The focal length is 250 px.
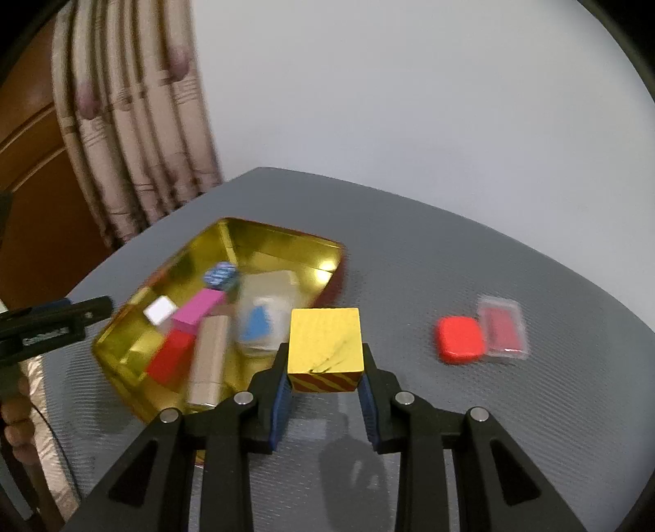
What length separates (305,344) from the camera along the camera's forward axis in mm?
95

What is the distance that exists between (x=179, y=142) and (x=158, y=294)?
612 mm

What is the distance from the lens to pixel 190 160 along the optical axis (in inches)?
24.83

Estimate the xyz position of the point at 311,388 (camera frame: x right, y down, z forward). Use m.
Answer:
(-0.007, 0.044, 0.098)

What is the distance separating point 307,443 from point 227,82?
73.4 cm

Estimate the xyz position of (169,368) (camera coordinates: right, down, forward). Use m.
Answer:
(-0.139, 0.076, 0.182)

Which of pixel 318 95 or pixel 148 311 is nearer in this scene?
pixel 148 311

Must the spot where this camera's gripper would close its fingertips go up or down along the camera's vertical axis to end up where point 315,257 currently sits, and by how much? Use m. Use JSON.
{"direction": "up", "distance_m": 0.063}

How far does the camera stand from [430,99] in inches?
11.13

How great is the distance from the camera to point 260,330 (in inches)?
7.92

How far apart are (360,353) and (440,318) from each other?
170 millimetres

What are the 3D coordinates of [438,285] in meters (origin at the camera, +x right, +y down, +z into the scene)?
(0.122, 0.003, 0.262)

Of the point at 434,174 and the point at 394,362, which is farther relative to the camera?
the point at 434,174

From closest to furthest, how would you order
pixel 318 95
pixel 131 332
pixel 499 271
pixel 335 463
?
pixel 335 463 < pixel 131 332 < pixel 499 271 < pixel 318 95

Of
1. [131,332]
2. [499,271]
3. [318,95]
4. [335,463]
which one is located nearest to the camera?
[335,463]

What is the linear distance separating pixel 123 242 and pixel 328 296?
2.401 ft

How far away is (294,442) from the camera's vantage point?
15.6 centimetres

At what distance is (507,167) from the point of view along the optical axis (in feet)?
0.91

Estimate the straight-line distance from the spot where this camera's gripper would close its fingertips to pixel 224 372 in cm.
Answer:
9.1

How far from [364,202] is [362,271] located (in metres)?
0.17

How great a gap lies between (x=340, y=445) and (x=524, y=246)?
376 millimetres

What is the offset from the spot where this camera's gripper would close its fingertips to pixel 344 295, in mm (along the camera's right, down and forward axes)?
(16, -22, 130)

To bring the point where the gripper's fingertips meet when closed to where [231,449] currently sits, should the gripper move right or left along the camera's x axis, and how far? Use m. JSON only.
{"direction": "left", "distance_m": 0.027}

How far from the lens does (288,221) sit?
0.37 m

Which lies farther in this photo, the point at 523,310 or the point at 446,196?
the point at 446,196

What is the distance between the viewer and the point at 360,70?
0.31m

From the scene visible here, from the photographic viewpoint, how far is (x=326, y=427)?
16.5cm
